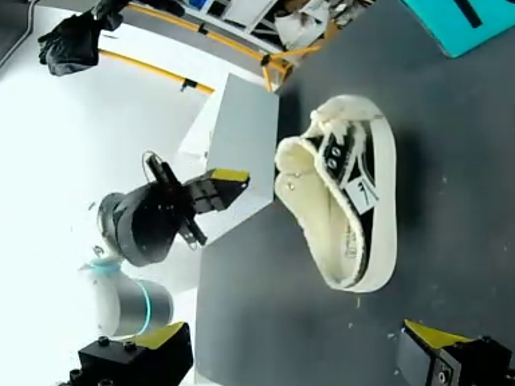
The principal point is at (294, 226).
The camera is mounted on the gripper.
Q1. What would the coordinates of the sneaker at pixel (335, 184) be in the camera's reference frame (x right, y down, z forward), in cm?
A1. (3.9, -4.1, 26.7)

